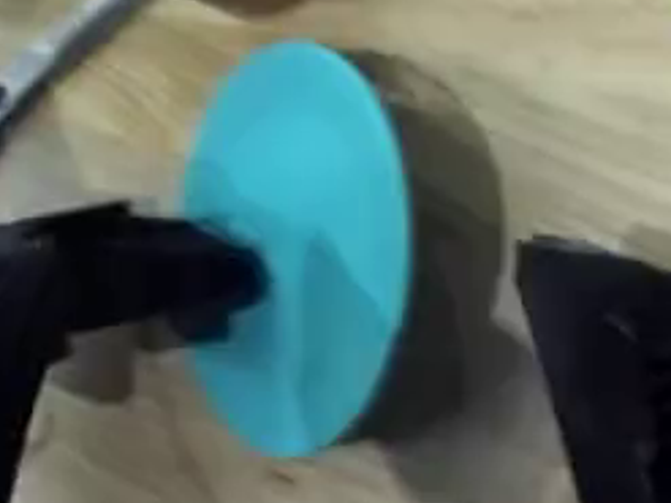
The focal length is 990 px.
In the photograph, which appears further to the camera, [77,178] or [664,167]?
[77,178]

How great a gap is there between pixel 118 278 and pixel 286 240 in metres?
0.049

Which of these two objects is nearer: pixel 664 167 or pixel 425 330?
pixel 664 167

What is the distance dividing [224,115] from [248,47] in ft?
0.110

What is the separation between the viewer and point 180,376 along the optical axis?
12.74 inches

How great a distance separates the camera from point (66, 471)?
0.350 meters

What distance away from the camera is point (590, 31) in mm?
256

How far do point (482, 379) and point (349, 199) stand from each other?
5.8cm

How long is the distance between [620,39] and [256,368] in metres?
0.133

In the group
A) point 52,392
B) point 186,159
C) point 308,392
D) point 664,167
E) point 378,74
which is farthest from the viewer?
point 52,392

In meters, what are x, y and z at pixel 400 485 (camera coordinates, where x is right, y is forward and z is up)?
(0.017, 0.274, -0.063)

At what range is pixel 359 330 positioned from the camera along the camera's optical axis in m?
0.249

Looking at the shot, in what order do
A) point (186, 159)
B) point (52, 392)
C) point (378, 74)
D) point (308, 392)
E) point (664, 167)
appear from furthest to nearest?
point (52, 392) > point (186, 159) > point (378, 74) > point (308, 392) > point (664, 167)

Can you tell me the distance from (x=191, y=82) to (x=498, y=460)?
162 mm

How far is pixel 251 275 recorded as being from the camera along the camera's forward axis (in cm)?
28.6

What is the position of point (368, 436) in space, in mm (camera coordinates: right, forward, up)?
(9, 282, -51)

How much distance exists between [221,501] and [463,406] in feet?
0.290

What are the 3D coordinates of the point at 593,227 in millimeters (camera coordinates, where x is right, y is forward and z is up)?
(64, 250, 6)

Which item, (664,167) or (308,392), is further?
(308,392)

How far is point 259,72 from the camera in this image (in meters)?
0.286

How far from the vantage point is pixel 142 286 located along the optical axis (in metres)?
0.267

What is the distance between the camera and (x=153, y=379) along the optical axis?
1.085 ft

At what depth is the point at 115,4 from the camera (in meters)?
0.352
